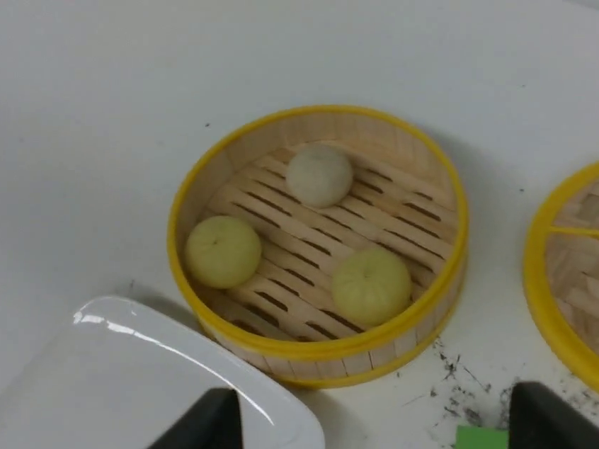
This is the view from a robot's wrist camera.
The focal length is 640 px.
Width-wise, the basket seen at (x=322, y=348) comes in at 21.6 cm.
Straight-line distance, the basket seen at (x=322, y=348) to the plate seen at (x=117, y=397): 17.2 cm.
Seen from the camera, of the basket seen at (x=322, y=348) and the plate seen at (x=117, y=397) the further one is the plate.
